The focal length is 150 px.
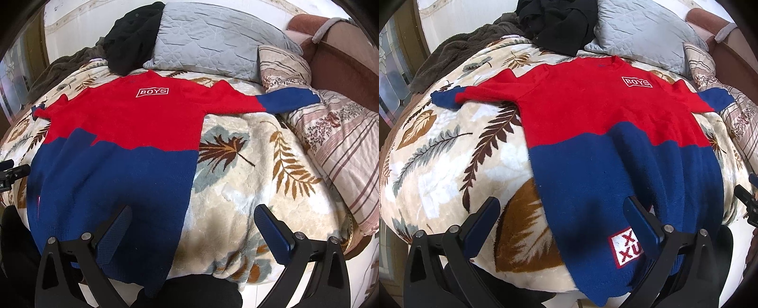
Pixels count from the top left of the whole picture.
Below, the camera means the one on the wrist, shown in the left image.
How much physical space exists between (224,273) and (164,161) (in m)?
0.166

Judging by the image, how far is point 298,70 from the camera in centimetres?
35.2

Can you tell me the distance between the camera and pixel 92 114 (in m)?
0.266

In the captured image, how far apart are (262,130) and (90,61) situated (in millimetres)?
832

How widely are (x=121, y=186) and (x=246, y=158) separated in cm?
18.2

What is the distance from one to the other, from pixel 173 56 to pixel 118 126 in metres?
0.359

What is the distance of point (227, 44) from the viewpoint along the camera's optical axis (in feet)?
1.285

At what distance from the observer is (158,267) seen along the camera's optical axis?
12.4cm

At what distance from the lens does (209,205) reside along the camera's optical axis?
6.51 inches

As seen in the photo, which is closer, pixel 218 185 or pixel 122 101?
pixel 218 185

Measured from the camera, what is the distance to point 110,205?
148 millimetres

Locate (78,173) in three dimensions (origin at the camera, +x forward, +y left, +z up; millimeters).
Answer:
(155, 156, -16)

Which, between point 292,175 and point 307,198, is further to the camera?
point 292,175

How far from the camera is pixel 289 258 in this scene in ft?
0.174

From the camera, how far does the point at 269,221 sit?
0.271 ft

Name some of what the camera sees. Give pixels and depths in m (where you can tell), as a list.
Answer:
- striped floral quilt (344, 142)
- grey quilted pillow (207, 47): 0.398 m

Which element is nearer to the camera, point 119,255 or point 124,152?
point 119,255

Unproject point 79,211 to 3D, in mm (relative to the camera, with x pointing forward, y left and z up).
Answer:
(134, 141, -62)
